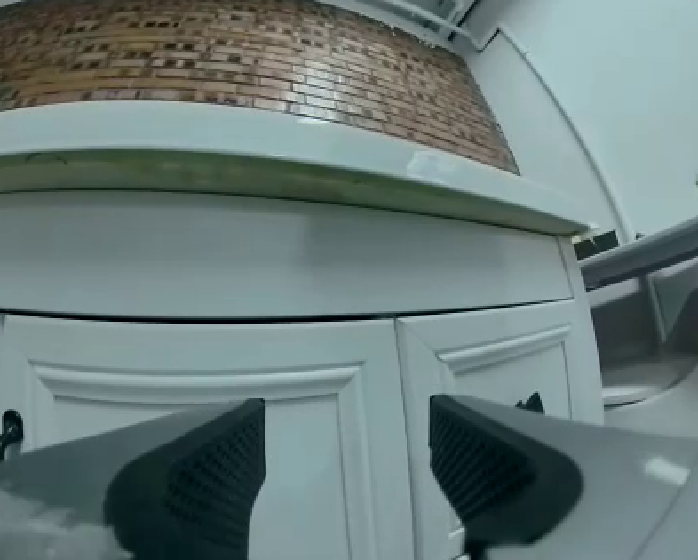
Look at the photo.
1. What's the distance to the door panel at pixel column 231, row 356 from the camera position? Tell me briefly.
The door panel at pixel column 231, row 356 sits about 6.2in away.
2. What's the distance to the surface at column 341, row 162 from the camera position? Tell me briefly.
The surface at column 341, row 162 sits about 6.8in away.
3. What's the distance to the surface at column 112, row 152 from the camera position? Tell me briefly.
The surface at column 112, row 152 sits about 4.7in away.
